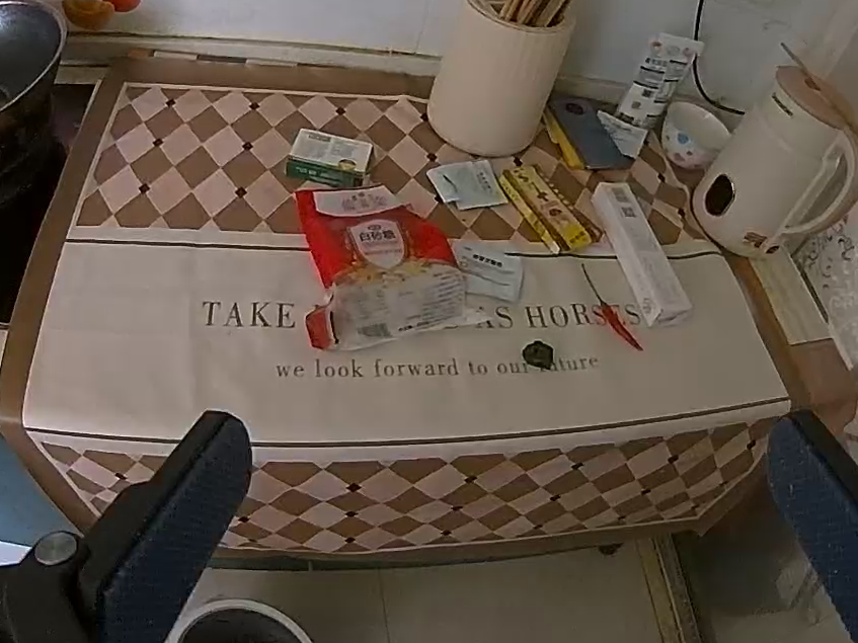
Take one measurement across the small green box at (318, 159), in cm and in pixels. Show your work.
Real size ≈ 10.0 cm
Opposite edges: (287, 154), (368, 168)
Size in the image = √((368 - 287)² + (168 - 154)²) = 82 px
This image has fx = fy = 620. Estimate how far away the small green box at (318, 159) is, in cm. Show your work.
Depth = focal length · real size / size in the image = 620 · 10.0 / 82 = 75.6 cm
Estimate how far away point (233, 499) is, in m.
0.097
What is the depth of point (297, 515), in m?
0.581
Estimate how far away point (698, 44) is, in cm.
86.8
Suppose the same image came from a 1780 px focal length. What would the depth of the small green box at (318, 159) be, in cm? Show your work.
Depth = focal length · real size / size in the image = 1780 · 10.0 / 82 = 217.1 cm
